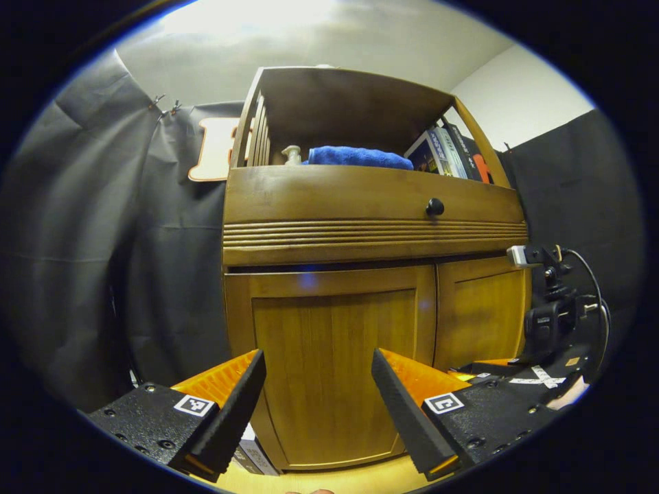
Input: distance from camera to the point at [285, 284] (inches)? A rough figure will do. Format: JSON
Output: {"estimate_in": 9}
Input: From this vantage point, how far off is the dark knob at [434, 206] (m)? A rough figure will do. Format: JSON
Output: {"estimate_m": 0.27}
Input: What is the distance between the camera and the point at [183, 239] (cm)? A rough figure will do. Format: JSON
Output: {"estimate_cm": 56}
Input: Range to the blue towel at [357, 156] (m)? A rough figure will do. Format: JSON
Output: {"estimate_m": 0.32}
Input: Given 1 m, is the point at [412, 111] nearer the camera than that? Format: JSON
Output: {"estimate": true}
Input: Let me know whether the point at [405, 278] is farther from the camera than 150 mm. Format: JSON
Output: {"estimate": true}
